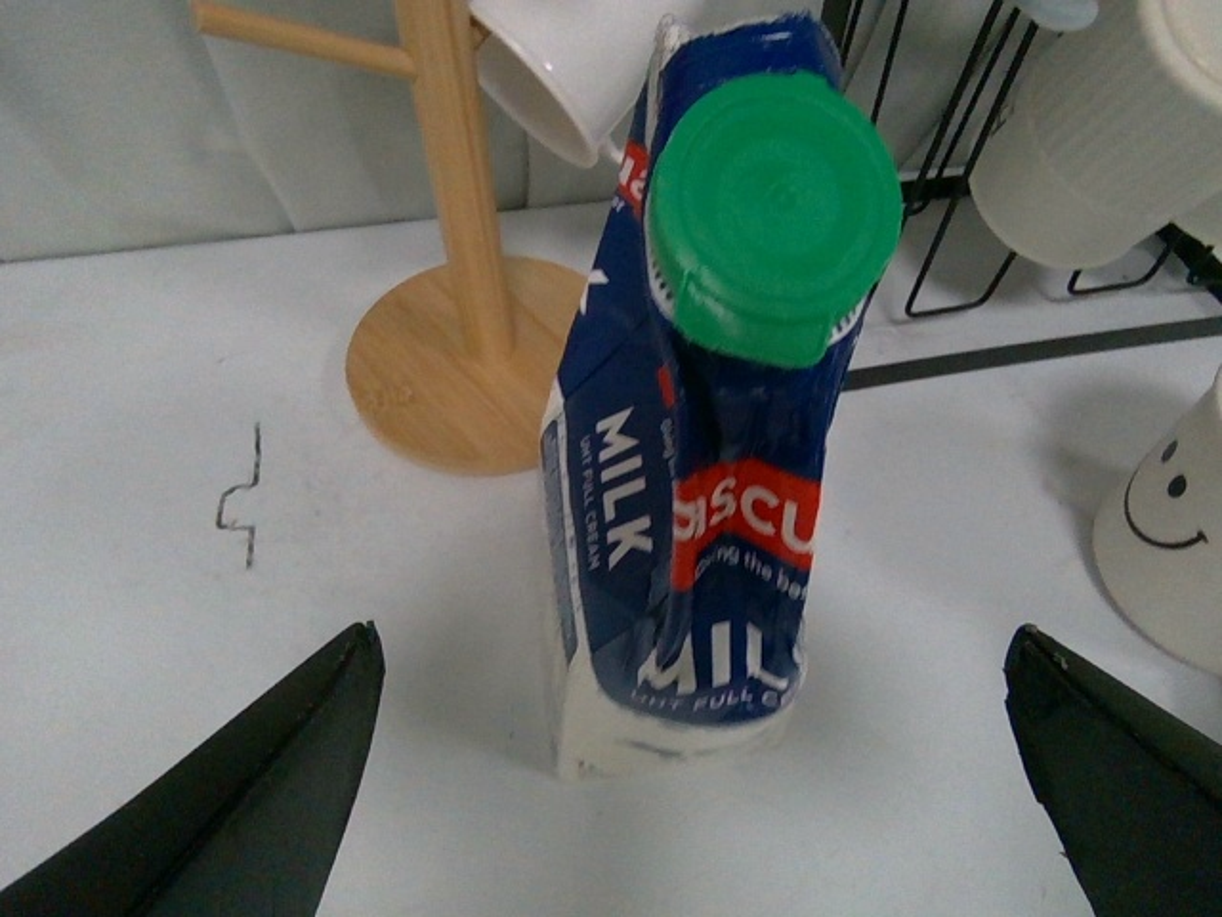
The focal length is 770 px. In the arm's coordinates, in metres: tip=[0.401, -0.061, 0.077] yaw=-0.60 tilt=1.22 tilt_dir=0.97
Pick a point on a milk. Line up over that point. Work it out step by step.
Milk: at (736, 480)
Where the gripper would land: (628, 886)
Error right in the picture ~ 0.009 m
Error up in the picture ~ 0.020 m
Picture right, in the arm's axes = (cos(yaw), sin(yaw)) = (cos(-0.60), sin(-0.60)) = (0.825, -0.565)
Picture up, in the arm's axes = (-sin(yaw), cos(yaw)) = (0.565, 0.825)
Move = error right * picture right + error up * picture up = 0.009 * (0.825, -0.565) + 0.020 * (0.565, 0.825) = (0.019, 0.011) m
Goal = tip + move = (0.401, -0.061) + (0.019, 0.011) = (0.420, -0.050) m
Length of the move = sqrt(0.019**2 + 0.011**2) = 0.022 m
Lined up already (within 0.02 m)? 0.022 >= 0.02, so no
